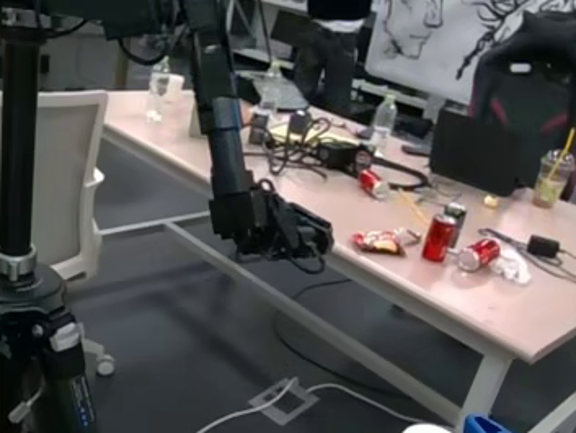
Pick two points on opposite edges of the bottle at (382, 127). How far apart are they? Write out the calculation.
Real size: about 18.9 cm
Opposite edges: (378, 149), (389, 94)
Apparent size = sqrt((389 - 378)^2 + (149 - 94)^2) = 56 px
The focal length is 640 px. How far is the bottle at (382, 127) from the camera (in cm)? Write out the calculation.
Distance from the camera = focal length * real size / apparent size = 640 * 18.9 / 56 = 216.0 cm
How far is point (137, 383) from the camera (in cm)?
208.1
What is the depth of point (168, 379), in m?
2.112
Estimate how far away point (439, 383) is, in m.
2.310
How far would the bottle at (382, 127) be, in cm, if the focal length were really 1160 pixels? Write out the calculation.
Distance from the camera = focal length * real size / apparent size = 1160 * 18.9 / 56 = 391.5 cm
